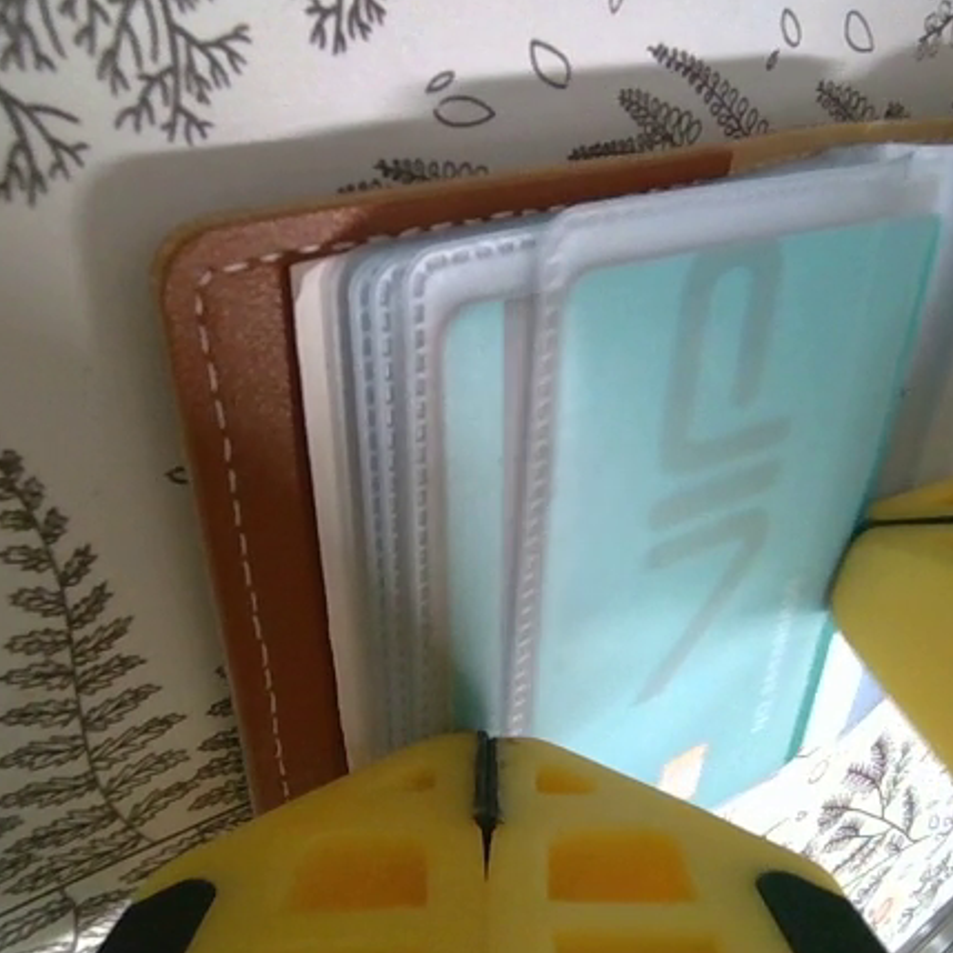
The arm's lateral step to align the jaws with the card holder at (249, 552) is 2.1 centimetres left.
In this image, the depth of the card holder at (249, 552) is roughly 7.5 centimetres.
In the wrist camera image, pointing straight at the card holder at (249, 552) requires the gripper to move up.
